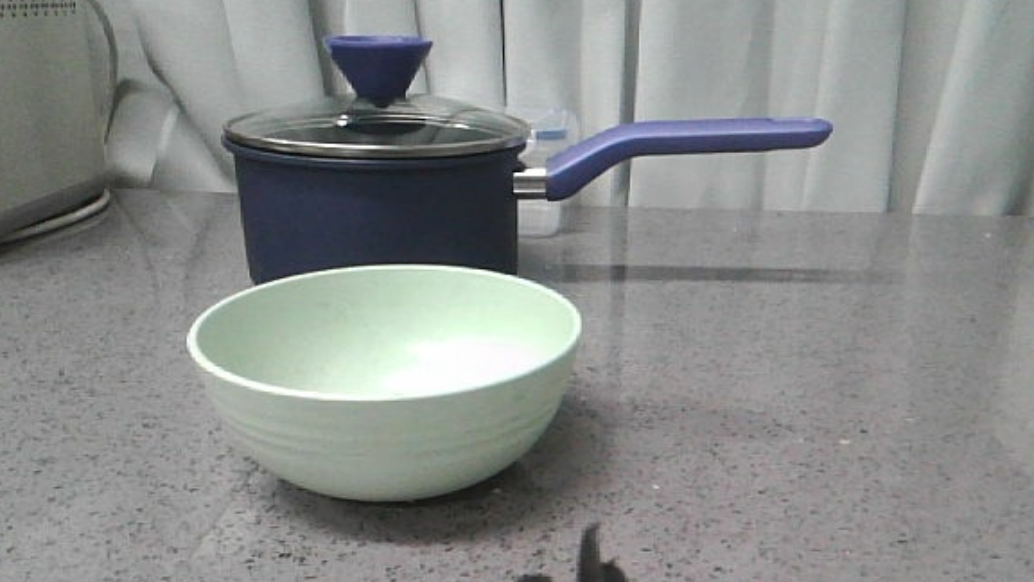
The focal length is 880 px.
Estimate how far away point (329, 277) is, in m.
0.363
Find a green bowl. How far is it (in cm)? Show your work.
Pixel: (316, 401)
Edge pixels: (205, 382), (568, 382)
Size in the image = 568 - 205 = 363 px
Physical size ~ 11.4 cm
Depth = focal length * physical size / size in the image = 880 * 11.4 / 363 = 27.6 cm
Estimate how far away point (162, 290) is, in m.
0.519
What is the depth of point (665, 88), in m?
0.699
